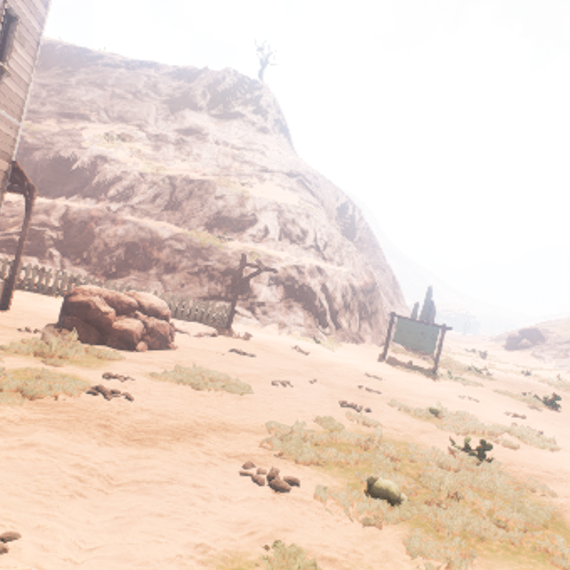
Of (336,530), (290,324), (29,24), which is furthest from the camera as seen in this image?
(290,324)

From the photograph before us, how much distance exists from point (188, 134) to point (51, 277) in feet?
83.0

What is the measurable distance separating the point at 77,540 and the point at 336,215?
44994 mm

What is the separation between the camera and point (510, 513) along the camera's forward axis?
7.67 m

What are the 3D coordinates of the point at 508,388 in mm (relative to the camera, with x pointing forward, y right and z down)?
(23970, 10420, 4747)

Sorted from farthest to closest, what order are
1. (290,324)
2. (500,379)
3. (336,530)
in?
(500,379) > (290,324) > (336,530)

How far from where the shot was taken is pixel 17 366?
10322mm

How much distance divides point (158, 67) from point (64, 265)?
37.4m

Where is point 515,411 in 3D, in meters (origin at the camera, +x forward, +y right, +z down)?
(17.34, 7.76, 4.22)

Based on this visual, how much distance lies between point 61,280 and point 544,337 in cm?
4415

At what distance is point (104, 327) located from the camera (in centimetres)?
1403

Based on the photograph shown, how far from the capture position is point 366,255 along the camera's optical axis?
50.0 m

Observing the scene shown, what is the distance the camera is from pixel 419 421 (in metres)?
12.9

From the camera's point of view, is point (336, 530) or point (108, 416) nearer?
point (336, 530)

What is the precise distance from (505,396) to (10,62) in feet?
63.8

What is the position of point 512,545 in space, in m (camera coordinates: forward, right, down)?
(6.83, 3.01, 3.41)

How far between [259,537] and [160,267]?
19181 millimetres

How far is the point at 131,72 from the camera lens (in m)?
50.8

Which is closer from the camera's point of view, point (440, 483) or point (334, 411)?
point (440, 483)

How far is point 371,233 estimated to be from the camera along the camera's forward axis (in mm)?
52043

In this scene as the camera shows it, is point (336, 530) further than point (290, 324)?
No

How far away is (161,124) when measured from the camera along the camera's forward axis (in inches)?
1779

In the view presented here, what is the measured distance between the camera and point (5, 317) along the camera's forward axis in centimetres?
1489
